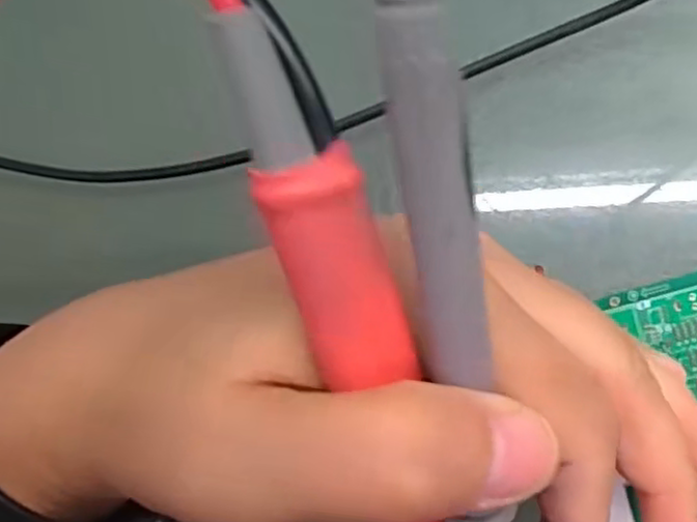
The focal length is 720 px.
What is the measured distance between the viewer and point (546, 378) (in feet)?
0.40

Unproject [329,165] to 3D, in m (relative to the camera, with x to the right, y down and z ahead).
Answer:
(-0.002, -0.012, 0.101)

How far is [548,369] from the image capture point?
12.3cm

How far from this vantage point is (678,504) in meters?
0.14

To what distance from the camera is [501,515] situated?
0.12m

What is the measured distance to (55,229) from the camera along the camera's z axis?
30.0cm

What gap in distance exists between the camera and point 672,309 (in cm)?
18.0

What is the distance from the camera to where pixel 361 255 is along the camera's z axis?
10.5 cm

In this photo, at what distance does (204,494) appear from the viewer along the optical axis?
11.1cm

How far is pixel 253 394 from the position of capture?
112mm

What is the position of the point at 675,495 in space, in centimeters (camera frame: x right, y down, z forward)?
(6.8, 4.9, 13.8)
